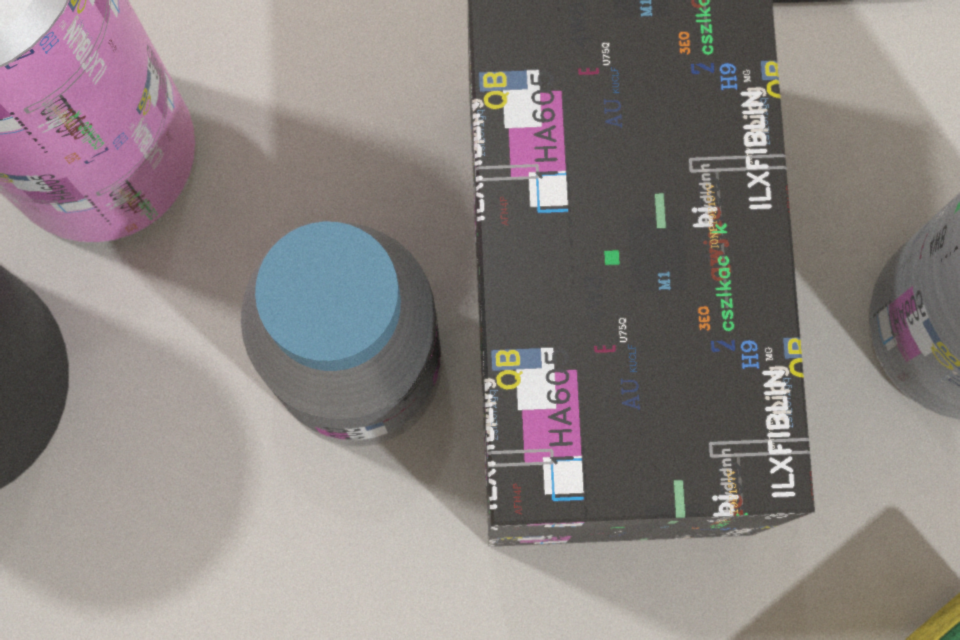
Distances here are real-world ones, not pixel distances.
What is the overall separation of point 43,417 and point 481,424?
11.3 cm

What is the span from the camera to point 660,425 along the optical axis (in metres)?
0.338

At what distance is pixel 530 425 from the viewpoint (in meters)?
0.338

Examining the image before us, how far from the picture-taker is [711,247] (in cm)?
34.6

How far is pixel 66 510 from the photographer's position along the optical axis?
1.360ft

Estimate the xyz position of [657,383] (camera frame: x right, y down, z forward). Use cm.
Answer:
(3.8, 1.4, 34.0)

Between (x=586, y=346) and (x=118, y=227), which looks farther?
(x=118, y=227)

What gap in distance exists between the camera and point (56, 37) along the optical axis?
308mm

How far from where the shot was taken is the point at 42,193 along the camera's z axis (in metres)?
0.377

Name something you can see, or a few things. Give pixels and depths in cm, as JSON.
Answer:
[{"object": "bottle", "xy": [344, 332], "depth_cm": 33.2}]

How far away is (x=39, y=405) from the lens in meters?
0.398

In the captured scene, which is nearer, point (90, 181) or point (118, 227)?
point (90, 181)

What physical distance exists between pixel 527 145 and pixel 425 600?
12.9 cm

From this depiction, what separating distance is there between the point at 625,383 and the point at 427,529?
0.096m

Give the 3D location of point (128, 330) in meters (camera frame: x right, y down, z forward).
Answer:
(-0.094, 0.003, 0.424)

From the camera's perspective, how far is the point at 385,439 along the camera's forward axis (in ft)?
1.359

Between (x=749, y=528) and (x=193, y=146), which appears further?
(x=193, y=146)

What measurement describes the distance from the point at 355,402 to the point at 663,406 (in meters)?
0.069
